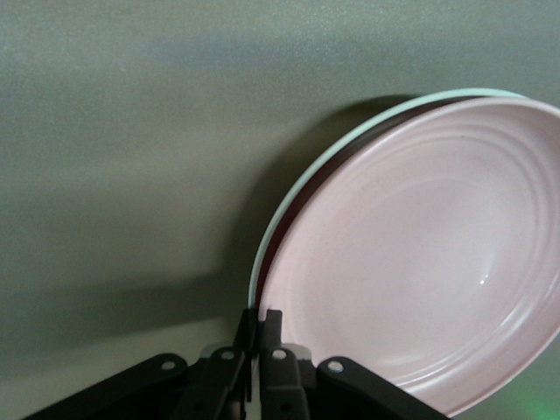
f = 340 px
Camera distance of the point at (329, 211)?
15.7cm or so.
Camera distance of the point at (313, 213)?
15.3cm or so.
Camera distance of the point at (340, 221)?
16.3cm or so.
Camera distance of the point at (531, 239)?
19.3cm or so.
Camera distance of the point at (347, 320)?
18.9cm or so.
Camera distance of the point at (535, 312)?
20.8cm or so.
